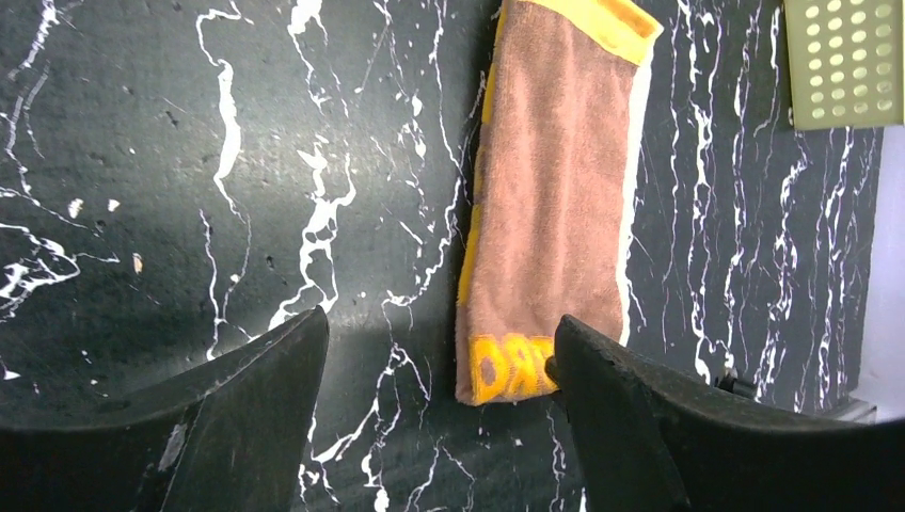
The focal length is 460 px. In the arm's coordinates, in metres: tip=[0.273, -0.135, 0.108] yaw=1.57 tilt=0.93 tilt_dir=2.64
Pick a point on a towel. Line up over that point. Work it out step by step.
Towel: at (551, 210)
Going straight down, the gripper lands at: (338, 283)
Offset right in the picture ≈ 0.123 m
Offset up in the picture ≈ 0.036 m
Picture right, in the arm's axes = (cos(yaw), sin(yaw)) = (cos(1.57), sin(1.57)) = (0.001, 1.000)
Picture up, in the arm's axes = (-sin(yaw), cos(yaw)) = (-1.000, 0.001)
Move = offset right × picture right + offset up × picture up = 0.123 × (0.001, 1.000) + 0.036 × (-1.000, 0.001) = (-0.036, 0.123) m
New position = tip + move = (0.273, -0.135) + (-0.036, 0.123) = (0.237, -0.012) m
Length of the move = √((-0.036)² + 0.123²) = 0.128 m
Already lined up (within 0.02 m)? 0.128 ≥ 0.02, so no
